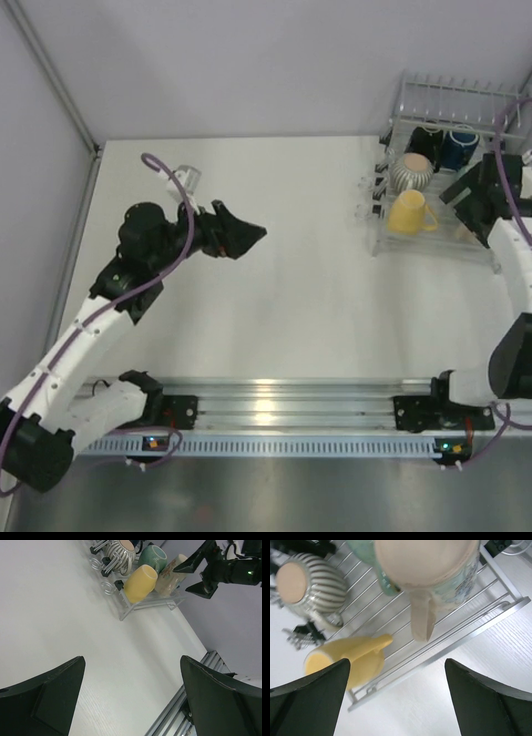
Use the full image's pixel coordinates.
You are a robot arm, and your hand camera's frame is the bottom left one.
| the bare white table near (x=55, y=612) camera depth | 0.428 meters |
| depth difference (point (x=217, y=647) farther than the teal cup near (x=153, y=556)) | 0.186 meters |
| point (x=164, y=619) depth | 0.678 meters |
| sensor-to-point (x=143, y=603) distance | 0.554 meters |
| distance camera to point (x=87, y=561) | 0.565 meters |
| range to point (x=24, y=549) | 0.451 meters |
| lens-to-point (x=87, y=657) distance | 0.428 meters |
